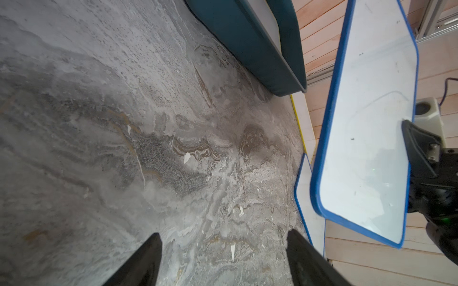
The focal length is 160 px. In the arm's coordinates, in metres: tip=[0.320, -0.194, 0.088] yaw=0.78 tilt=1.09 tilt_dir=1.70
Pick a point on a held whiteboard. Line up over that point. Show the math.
Held whiteboard: pixel (367, 123)
Going straight down, the gripper lands at: (160, 225)
Offset right in the image ≈ 0.123 m
Offset up in the image ≈ 0.088 m
Image right, in the arm's axes = (cos(yaw), sin(yaw)) = (cos(0.78), sin(0.78)) = (0.711, 0.703)
Image up, in the arm's axes = (-sin(yaw), cos(yaw)) = (-0.703, 0.711)
Move = offset right × image right + offset up × image up = 0.123 × (0.711, 0.703) + 0.088 × (-0.703, 0.711) = (0.026, 0.149) m
New position = tip + move = (0.320, -0.194) + (0.026, 0.149) = (0.346, -0.045) m
Length of the move = √(0.026² + 0.149²) = 0.151 m
Already lined up (within 0.02 m)? 0.151 ≥ 0.02, so no
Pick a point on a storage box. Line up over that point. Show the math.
Storage box: pixel (248, 42)
Going straight down, the gripper lands at: (160, 225)
Offset right in the image ≈ 0.084 m
Offset up in the image ≈ 0.234 m
Image right, in the arm's axes = (cos(yaw), sin(yaw)) = (cos(0.78), sin(0.78)) = (0.711, 0.703)
Image up, in the arm's axes = (-sin(yaw), cos(yaw)) = (-0.703, 0.711)
Move = offset right × image right + offset up × image up = 0.084 × (0.711, 0.703) + 0.234 × (-0.703, 0.711) = (-0.105, 0.225) m
New position = tip + move = (0.320, -0.194) + (-0.105, 0.225) = (0.215, 0.031) m
Length of the move = √((-0.105)² + 0.225²) = 0.248 m
Already lined up (within 0.02 m)? 0.248 ≥ 0.02, so no
